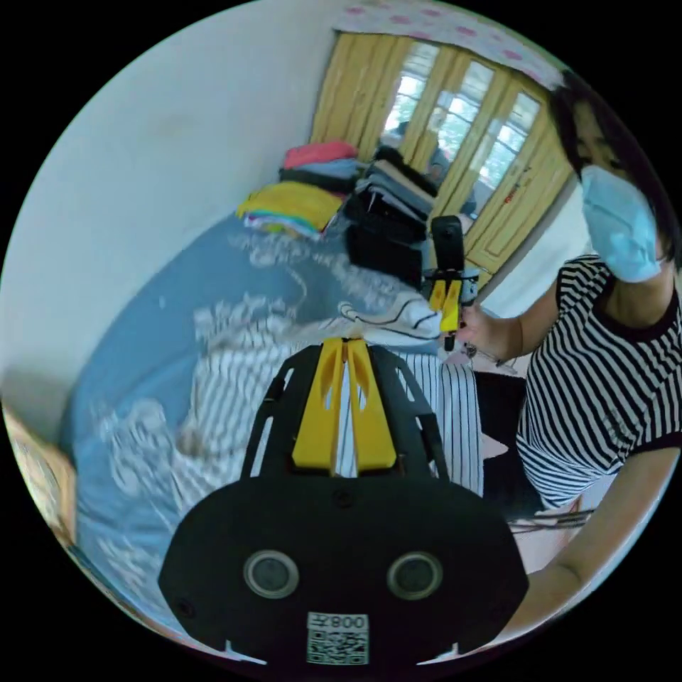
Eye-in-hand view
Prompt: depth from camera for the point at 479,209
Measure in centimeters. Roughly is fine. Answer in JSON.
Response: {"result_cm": 114}

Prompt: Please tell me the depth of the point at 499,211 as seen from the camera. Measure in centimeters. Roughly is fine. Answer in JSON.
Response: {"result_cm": 106}

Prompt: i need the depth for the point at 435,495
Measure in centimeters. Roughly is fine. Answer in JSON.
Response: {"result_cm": 5}

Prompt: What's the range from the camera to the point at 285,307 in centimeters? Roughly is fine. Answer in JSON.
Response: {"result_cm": 59}

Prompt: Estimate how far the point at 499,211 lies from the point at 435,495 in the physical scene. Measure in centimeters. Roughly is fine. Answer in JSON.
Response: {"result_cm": 191}

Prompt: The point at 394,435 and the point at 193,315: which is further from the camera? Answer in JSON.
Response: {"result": "point at 193,315"}

